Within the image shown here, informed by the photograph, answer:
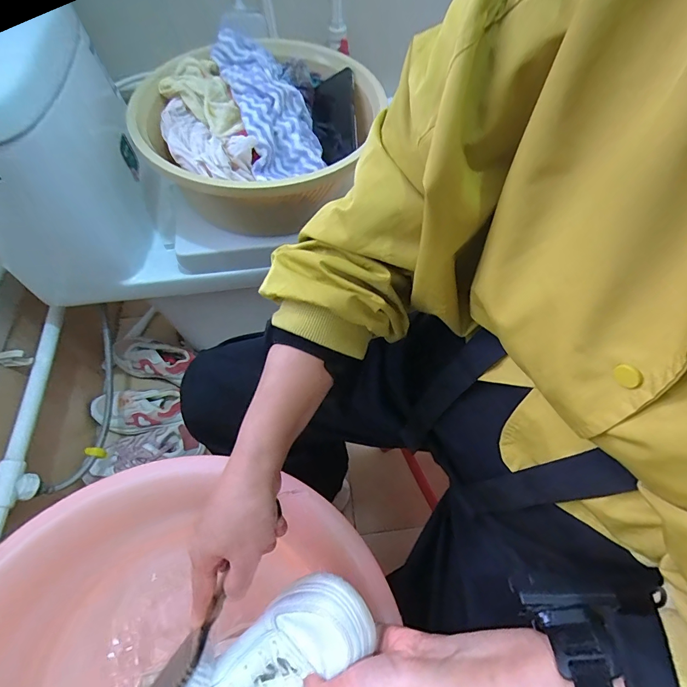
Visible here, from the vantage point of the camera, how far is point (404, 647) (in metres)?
0.29

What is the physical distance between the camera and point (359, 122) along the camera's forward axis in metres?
0.60

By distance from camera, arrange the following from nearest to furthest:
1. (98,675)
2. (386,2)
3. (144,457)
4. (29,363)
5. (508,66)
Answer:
(508,66) < (98,675) < (29,363) < (144,457) < (386,2)

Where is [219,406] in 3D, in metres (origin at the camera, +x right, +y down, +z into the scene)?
(-0.152, 0.077, 0.478)

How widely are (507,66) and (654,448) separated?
20.5 cm

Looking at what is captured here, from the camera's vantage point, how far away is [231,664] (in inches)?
12.67

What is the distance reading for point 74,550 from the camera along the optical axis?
0.38 meters

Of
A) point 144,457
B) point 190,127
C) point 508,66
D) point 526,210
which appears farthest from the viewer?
point 144,457

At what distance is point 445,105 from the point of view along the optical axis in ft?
0.65

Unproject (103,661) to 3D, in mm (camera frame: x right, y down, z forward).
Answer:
(-237, 314, 383)

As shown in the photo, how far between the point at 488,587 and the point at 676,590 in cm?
17.1

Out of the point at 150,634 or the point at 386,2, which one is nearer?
the point at 150,634

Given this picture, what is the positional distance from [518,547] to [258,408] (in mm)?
277

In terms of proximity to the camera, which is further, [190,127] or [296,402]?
[190,127]

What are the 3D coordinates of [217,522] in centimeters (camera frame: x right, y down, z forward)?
(-9.2, 13.1, 28.4)

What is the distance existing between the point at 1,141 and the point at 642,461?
0.63 meters

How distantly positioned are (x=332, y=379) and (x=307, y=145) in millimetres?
405

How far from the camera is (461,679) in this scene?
0.839 feet

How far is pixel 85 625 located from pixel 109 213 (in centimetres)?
55.8

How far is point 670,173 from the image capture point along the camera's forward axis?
0.16 meters

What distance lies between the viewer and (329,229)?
293mm

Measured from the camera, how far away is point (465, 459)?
1.233 feet
